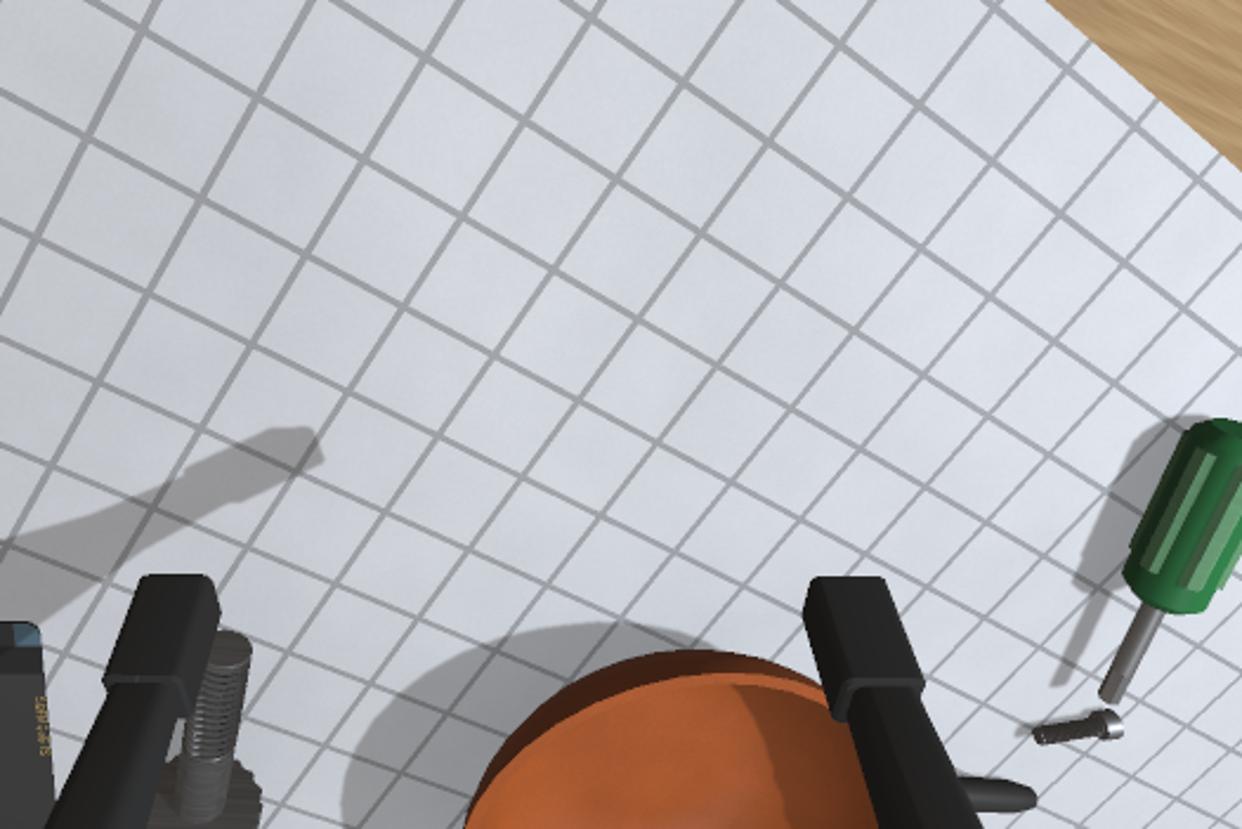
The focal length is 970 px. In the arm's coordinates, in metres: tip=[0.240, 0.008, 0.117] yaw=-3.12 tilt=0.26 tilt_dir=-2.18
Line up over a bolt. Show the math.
Bolt: pixel (201, 801)
Where the gripper would land: (450, 344)
Error right in the image ≈ -0.060 m
Error up in the image ≈ -0.098 m
Image right, in the arm's axes = (cos(yaw), sin(yaw)) = (cos(-3.12), sin(-3.12)) = (-1.000, -0.022)
Image up, in the arm's axes = (-sin(yaw), cos(yaw)) = (0.022, -1.000)
Move = error right · image right + error up · image up = -0.060 · (-1.000, -0.022) + (-0.098) · (0.022, -1.000) = (0.058, 0.099) m
Goal = tip + move = (0.240, 0.008) + (0.058, 0.099) = (0.298, 0.107) m
Distance to move = √(0.058² + 0.099²) = 0.115 m
Lined up before moving (within 0.02 m)? 0.115 ≥ 0.02, so no
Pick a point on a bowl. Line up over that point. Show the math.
Bowl: pixel (676, 782)
Where the gripper would land: (450, 344)
Error right in the image ≈ 0.055 m
Error up in the image ≈ -0.130 m
Image right, in the arm's axes = (cos(yaw), sin(yaw)) = (cos(-3.12), sin(-3.12)) = (-1.000, -0.022)
Image up, in the arm's axes = (-sin(yaw), cos(yaw)) = (0.022, -1.000)
Move = error right · image right + error up · image up = 0.055 · (-1.000, -0.022) + (-0.130) · (0.022, -1.000) = (-0.058, 0.129) m
Goal = tip + move = (0.240, 0.008) + (-0.058, 0.129) = (0.182, 0.137) m
Distance to move = √((-0.058)² + 0.129²) = 0.141 m
Lined up before moving (within 0.02 m)? 0.141 ≥ 0.02, so no
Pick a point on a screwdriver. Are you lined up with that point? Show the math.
Screwdriver: pixel (1181, 542)
Where the gripper would land: (450, 344)
Error right in the image ≈ 0.171 m
Error up in the image ≈ -0.058 m
Image right, in the arm's axes = (cos(yaw), sin(yaw)) = (cos(-3.12), sin(-3.12)) = (-1.000, -0.022)
Image up, in the arm's axes = (-sin(yaw), cos(yaw)) = (0.022, -1.000)
Move = error right · image right + error up · image up = 0.171 · (-1.000, -0.022) + (-0.058) · (0.022, -1.000) = (-0.172, 0.054) m
Goal = tip + move = (0.240, 0.008) + (-0.172, 0.054) = (0.068, 0.062) m
Distance to move = √((-0.172)² + 0.054²) = 0.180 m
Lined up (within 0.02 m)? 0.180 ≥ 0.02, so no
